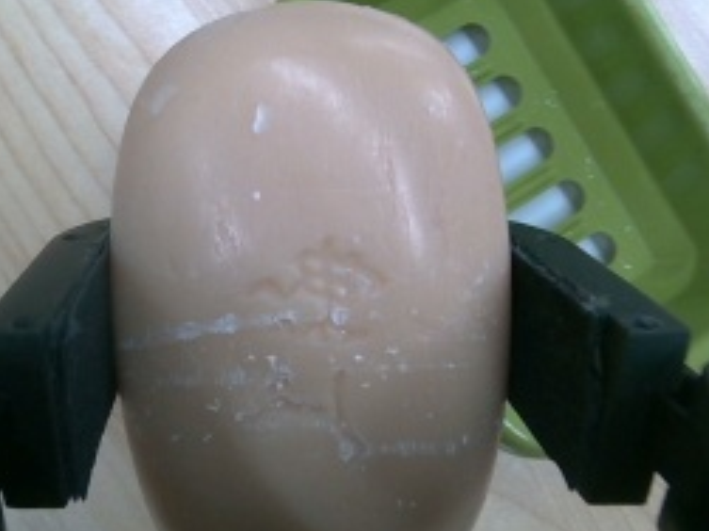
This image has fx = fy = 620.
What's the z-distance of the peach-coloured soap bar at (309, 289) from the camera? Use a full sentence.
The peach-coloured soap bar at (309, 289) appears at a camera distance of 3 in.
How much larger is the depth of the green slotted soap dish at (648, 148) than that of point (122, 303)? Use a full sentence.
Relative to the camera, the green slotted soap dish at (648, 148) is deeper than point (122, 303) by 4 in.
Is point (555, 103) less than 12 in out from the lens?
Yes.
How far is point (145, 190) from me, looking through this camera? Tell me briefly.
The camera sees point (145, 190) at a depth of 3 in.
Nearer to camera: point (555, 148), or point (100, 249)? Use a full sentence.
Weighing point (555, 148) against point (100, 249) for camera distance, the nearer is point (100, 249).
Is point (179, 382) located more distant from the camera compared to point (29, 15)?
No.
